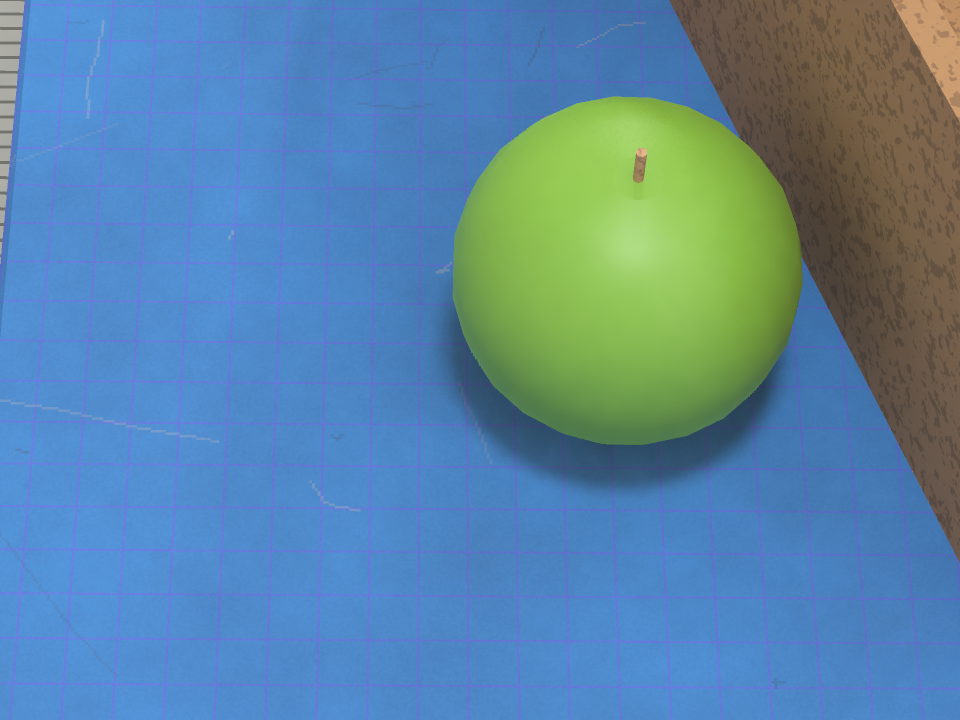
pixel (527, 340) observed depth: 685 mm.
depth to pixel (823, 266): 751 mm.
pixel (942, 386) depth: 696 mm.
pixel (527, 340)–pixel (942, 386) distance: 98 mm.
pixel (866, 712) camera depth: 698 mm.
